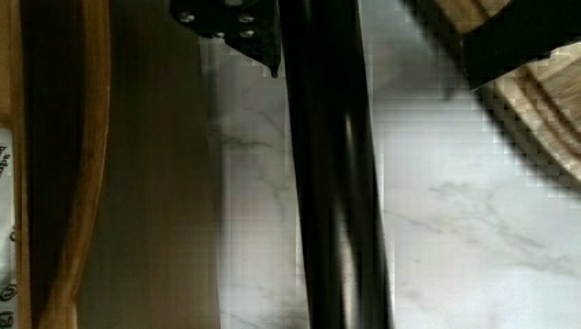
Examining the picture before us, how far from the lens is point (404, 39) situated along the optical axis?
0.191m

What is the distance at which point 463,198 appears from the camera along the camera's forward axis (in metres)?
0.183

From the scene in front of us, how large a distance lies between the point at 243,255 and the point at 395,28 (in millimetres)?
123

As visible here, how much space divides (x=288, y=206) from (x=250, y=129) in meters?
0.039

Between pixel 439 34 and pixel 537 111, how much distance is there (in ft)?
0.173

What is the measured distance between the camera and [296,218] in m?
0.189

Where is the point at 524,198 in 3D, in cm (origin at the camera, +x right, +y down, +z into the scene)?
(9.7, 1.6, 18.1)

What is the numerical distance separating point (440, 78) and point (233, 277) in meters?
0.128

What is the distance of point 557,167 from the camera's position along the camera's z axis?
0.576 feet

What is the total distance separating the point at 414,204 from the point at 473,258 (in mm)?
33

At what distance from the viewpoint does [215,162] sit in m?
0.195

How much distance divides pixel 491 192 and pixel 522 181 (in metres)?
0.014

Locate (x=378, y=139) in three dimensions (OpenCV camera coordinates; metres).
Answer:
(0.037, -0.009, 0.189)

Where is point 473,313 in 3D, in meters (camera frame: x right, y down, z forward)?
(0.075, 0.065, 0.179)

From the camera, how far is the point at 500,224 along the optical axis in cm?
18.1

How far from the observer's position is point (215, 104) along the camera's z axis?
0.197 meters

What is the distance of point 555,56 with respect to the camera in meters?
0.174

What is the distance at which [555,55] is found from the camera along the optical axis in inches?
6.84
